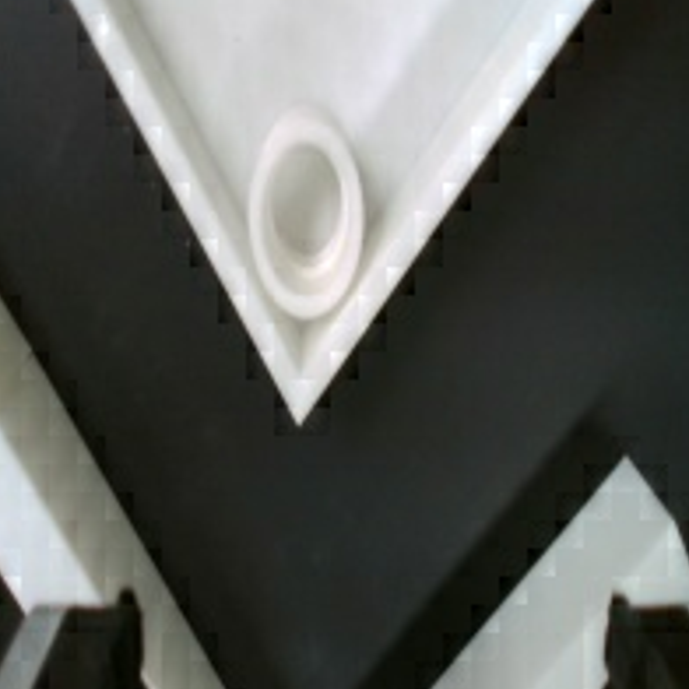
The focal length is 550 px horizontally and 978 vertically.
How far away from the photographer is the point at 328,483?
203 mm

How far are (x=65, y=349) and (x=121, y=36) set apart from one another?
0.233ft

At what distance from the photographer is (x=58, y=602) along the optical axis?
0.177m

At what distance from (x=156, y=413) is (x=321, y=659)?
82 mm

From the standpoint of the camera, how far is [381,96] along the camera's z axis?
0.179 meters

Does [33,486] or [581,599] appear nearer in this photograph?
[33,486]

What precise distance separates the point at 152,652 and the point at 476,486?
117 mm

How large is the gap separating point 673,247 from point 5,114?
22.3 centimetres

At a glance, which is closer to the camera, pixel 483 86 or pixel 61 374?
pixel 483 86

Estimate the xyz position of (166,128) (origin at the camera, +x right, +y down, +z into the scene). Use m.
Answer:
(-0.049, -0.034, 0.153)

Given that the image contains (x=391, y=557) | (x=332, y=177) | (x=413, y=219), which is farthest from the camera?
(x=391, y=557)

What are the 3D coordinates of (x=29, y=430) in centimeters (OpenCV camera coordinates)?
(-10.0, 1.5, 17.5)

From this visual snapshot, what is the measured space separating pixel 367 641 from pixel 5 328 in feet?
0.465

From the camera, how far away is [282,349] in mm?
161

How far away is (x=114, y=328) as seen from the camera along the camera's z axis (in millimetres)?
189

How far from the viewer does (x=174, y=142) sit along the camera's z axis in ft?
0.505

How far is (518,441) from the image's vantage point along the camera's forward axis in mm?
204

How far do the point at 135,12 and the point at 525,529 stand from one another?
0.553 feet

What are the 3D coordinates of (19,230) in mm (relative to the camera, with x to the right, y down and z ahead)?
(-107, -21, 182)

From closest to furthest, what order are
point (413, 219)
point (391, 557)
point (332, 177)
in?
1. point (413, 219)
2. point (332, 177)
3. point (391, 557)

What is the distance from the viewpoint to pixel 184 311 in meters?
0.189

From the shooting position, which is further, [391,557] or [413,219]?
[391,557]

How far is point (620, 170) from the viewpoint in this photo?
0.621 feet
